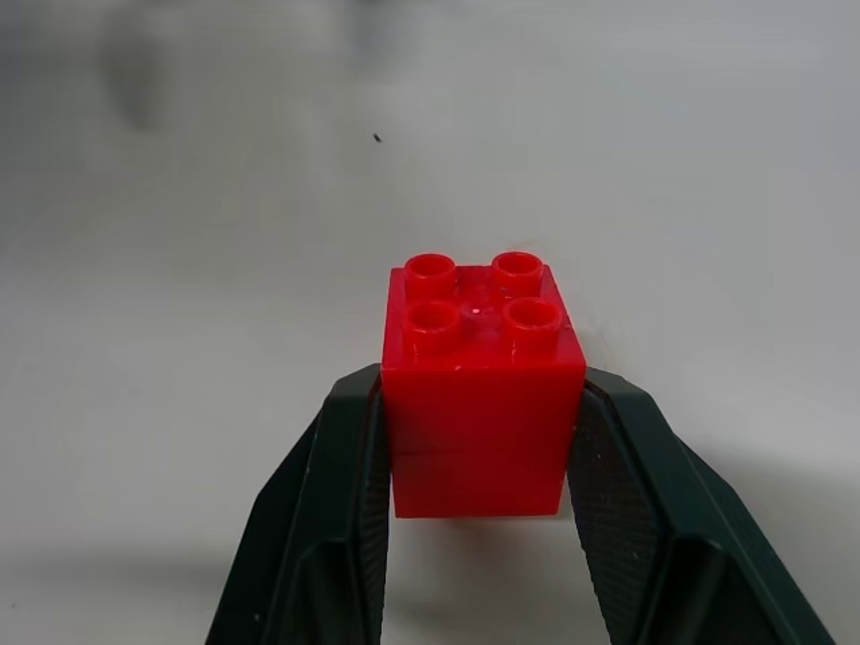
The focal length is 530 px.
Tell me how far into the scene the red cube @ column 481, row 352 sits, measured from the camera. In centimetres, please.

Looks like 7.9 centimetres.

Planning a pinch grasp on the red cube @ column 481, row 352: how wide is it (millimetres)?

Looks like 29 millimetres.

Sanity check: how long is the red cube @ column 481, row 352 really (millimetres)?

I'd put the red cube @ column 481, row 352 at 44 millimetres.

